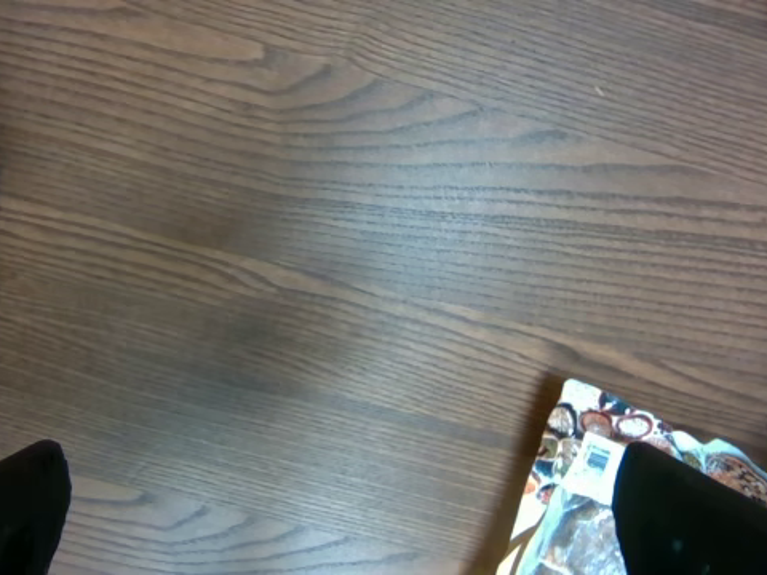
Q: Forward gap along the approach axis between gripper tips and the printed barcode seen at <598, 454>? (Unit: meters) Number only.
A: 0.184
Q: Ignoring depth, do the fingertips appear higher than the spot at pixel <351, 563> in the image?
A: yes
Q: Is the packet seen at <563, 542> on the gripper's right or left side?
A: right
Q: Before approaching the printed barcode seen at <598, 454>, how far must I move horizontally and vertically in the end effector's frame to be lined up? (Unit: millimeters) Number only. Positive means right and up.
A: 173, -172
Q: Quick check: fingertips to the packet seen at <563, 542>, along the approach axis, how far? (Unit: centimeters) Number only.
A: 16.5
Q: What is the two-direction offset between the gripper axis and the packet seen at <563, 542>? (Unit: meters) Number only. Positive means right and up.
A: 0.154, -0.231
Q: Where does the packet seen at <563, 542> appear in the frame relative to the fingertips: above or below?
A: below
